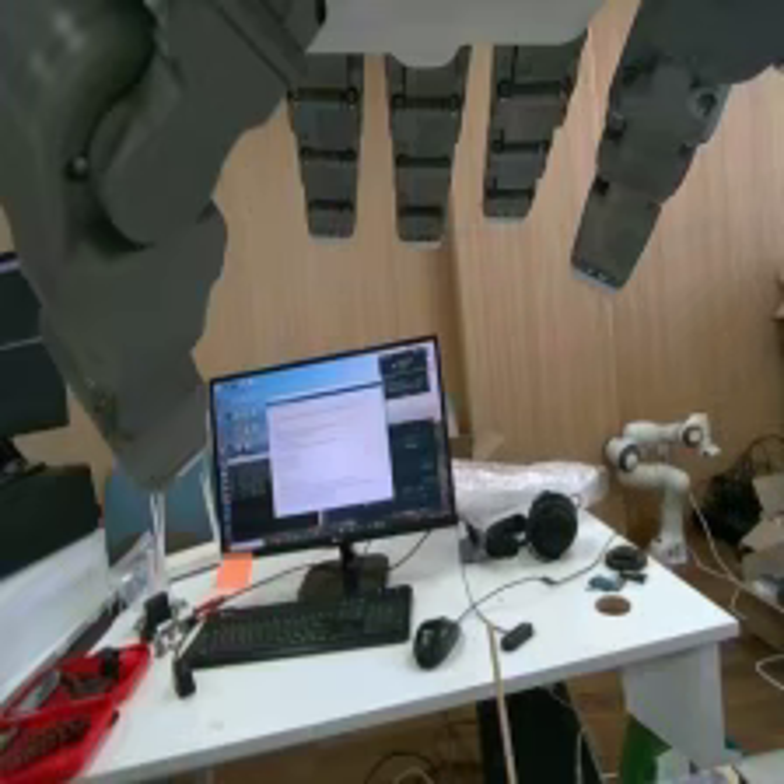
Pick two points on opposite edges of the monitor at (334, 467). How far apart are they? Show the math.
Real size ≈ 53.6 cm
Opposite edges: (214, 481), (450, 455)
Size in pixels = √((450 − 214)² + (481 − 455)²) = 237 px
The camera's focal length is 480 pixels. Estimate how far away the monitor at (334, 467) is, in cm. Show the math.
Depth = focal length × real size / size in pixels = 480 × 53.6 / 237 = 108.6 cm
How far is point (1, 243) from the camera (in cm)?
255.7
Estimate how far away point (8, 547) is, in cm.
100.3
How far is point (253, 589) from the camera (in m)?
1.130
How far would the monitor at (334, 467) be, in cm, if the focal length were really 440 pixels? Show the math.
Depth = focal length × real size / size in pixels = 440 × 53.6 / 237 = 99.5 cm
